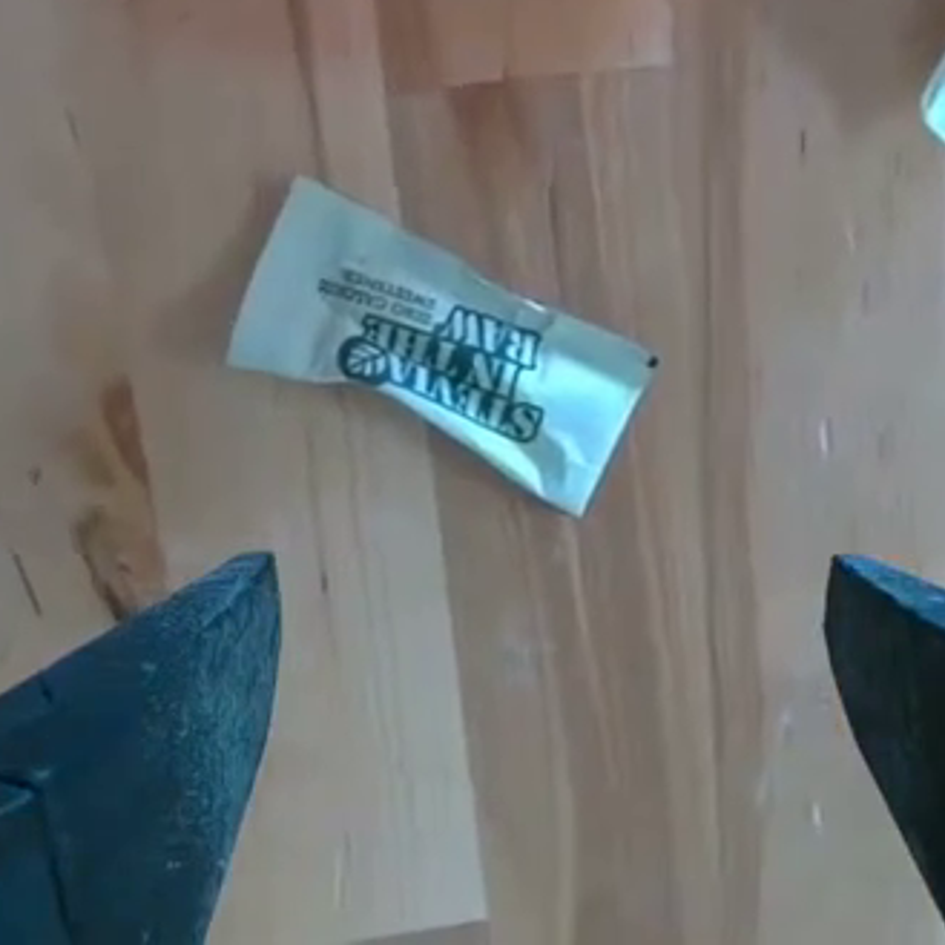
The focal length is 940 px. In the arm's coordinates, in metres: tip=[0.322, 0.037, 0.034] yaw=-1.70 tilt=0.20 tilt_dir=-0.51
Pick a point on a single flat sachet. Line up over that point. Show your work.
Single flat sachet: at (438, 343)
Going straight down, the gripper lands at: (523, 501)
Gap right in the picture ≈ -0.014 m
Gap up in the picture ≈ 0.025 m
Picture right, in the arm's axes = (cos(yaw), sin(yaw)) = (cos(-1.70), sin(-1.70)) = (-0.129, -0.992)
Picture up, in the arm's axes = (-sin(yaw), cos(yaw)) = (0.992, -0.129)
Move = gap right × picture right + gap up × picture up = -0.014 × (-0.129, -0.992) + 0.025 × (0.992, -0.129) = (0.027, 0.011) m
Target = tip + move = (0.322, 0.037) + (0.027, 0.011) = (0.349, 0.048) m
Length of the move = √(0.027² + 0.011²) = 0.029 m
Lined up before the move (within 0.02 m)? 0.029 ≥ 0.02, so no
